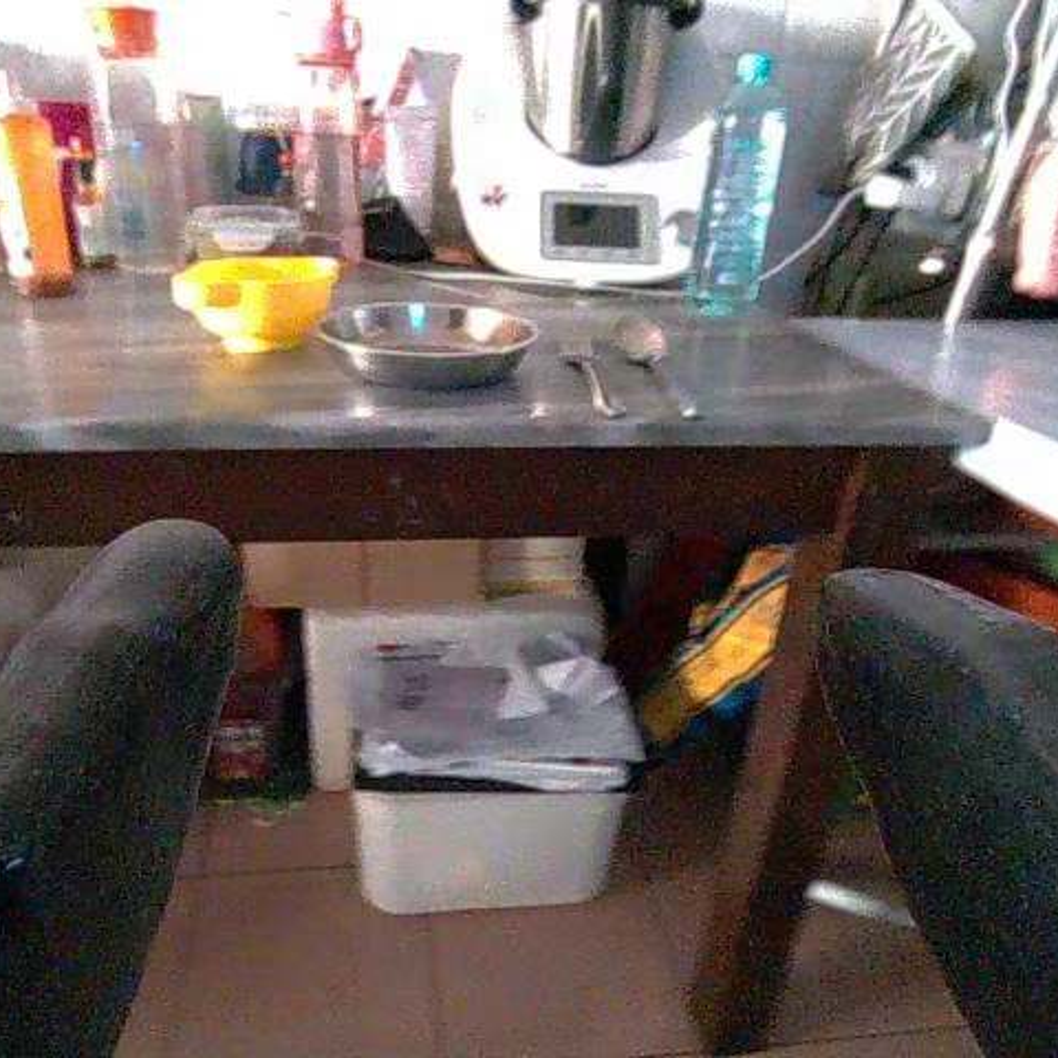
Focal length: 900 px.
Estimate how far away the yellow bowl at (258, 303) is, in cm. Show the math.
True span ≈ 10.4 cm
Endpoints: (182, 306), (329, 302)
Span in the image = sqrt((329 - 182)^2 + (306 - 302)^2) = 147 px
Depth = focal length * true span / span in the image = 900 * 10.4 / 147 = 63.7 cm
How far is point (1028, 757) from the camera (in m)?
0.07
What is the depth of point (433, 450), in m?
0.55
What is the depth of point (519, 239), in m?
0.90
